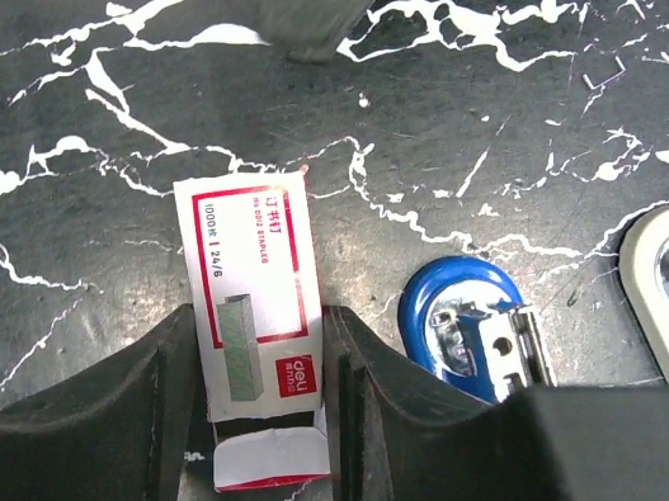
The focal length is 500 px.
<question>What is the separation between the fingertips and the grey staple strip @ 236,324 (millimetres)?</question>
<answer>12 millimetres</answer>
